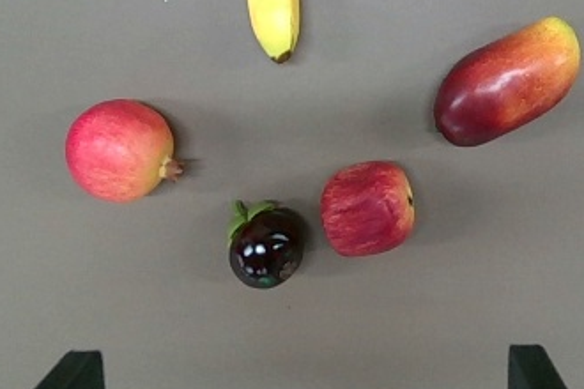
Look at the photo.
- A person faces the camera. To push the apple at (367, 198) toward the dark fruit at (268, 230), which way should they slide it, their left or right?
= right
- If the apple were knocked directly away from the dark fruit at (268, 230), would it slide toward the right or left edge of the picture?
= right
